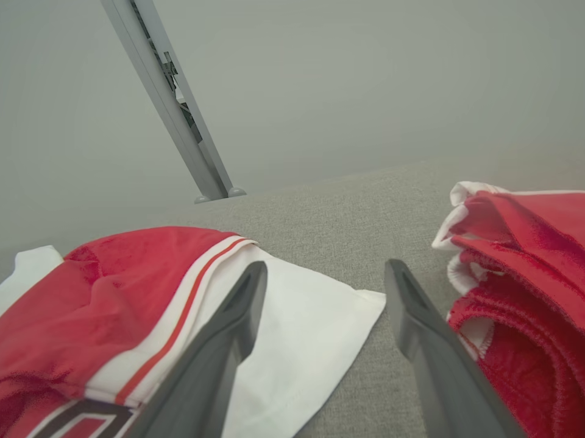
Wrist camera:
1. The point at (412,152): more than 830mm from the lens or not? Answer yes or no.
No
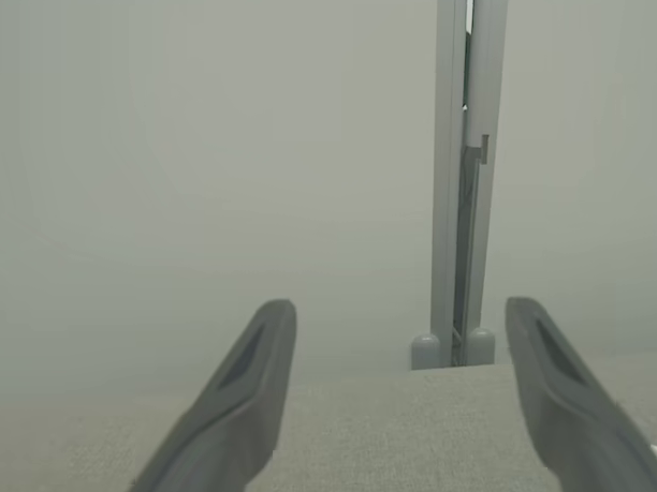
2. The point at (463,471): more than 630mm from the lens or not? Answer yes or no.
No
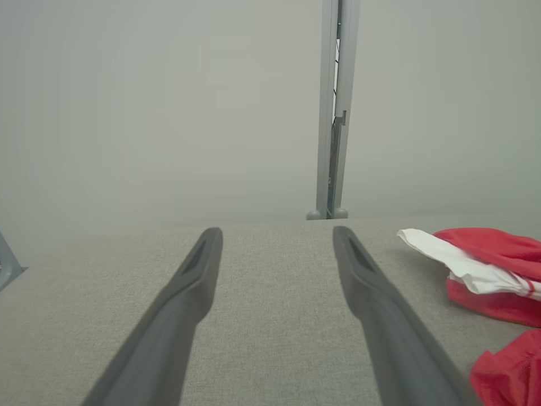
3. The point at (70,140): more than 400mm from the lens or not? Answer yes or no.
Yes
